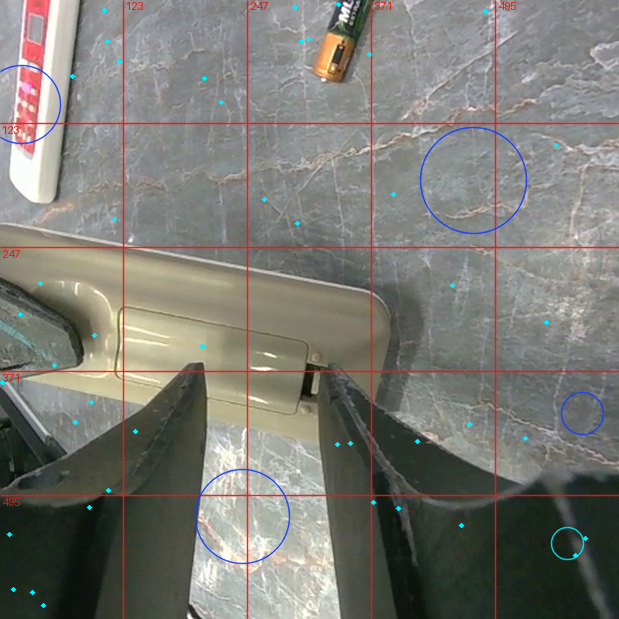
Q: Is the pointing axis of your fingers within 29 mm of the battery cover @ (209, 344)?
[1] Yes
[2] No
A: 1
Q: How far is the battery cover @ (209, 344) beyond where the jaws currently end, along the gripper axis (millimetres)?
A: 11 mm.
